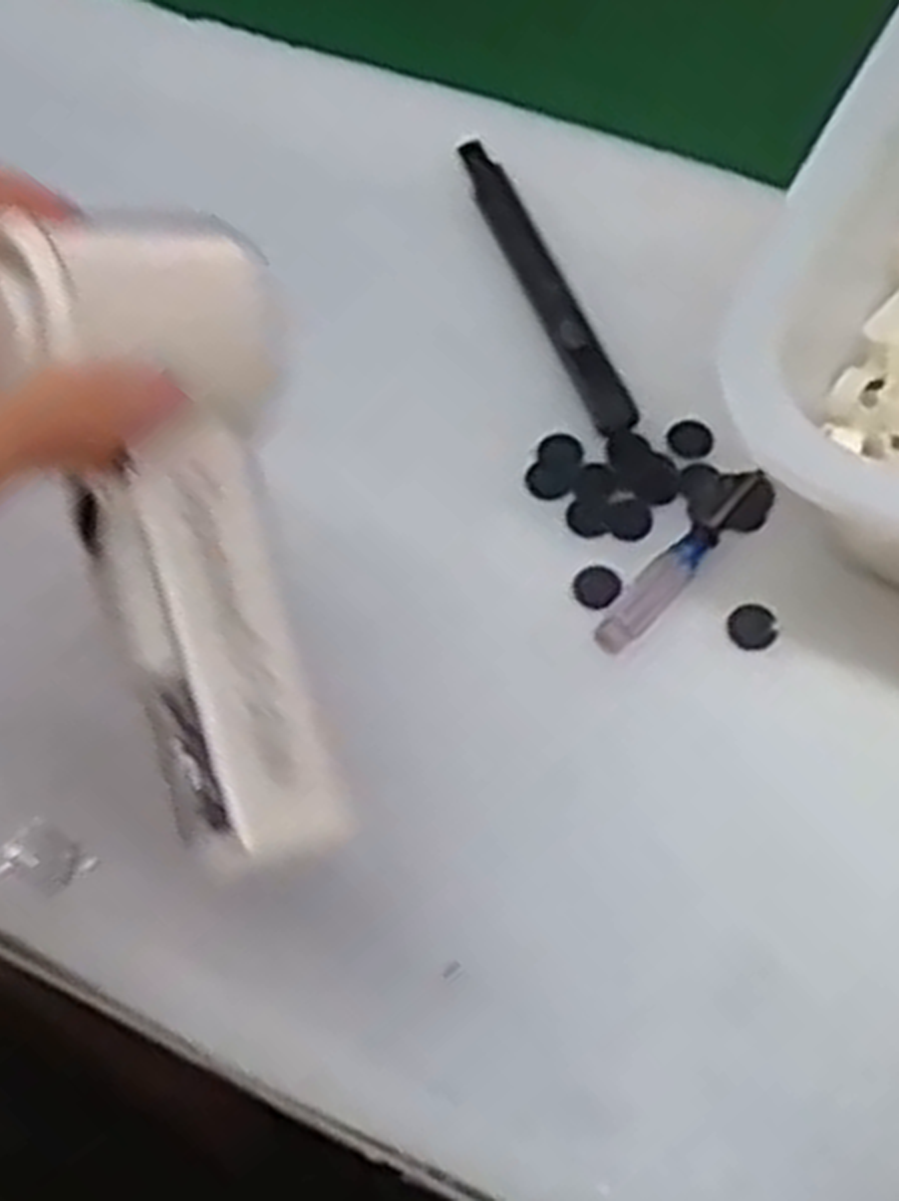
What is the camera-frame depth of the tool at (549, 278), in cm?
51.1
